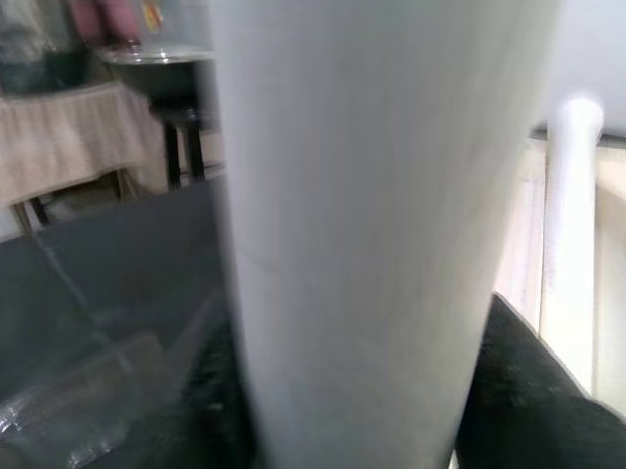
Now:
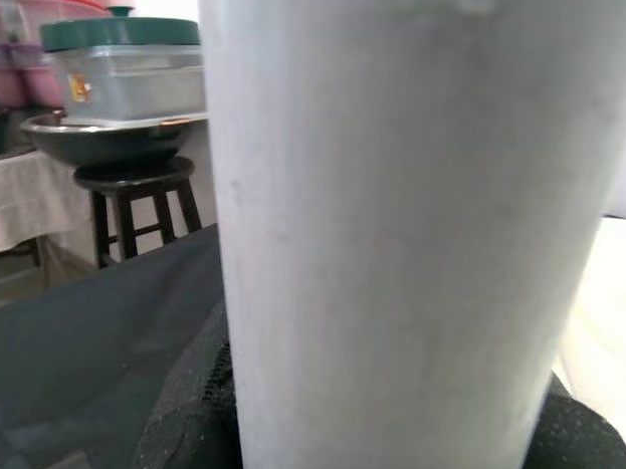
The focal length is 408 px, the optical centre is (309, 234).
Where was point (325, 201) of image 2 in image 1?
out of view
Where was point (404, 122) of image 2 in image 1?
out of view
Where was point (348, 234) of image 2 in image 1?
out of view
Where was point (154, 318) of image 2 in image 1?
[209, 238]
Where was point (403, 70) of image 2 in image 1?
out of view
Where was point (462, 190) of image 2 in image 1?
out of view
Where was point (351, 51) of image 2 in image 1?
out of view
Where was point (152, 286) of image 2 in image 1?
[210, 209]
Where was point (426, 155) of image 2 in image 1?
out of view
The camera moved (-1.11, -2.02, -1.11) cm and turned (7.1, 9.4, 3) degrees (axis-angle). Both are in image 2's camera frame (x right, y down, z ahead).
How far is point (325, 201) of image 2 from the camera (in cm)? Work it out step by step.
Same point in image 1: out of view, so can't triangulate
Depth ≈ 4.7 cm
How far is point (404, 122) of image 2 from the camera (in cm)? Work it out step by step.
Same point in image 1: out of view, so can't triangulate
Depth ≈ 4.2 cm
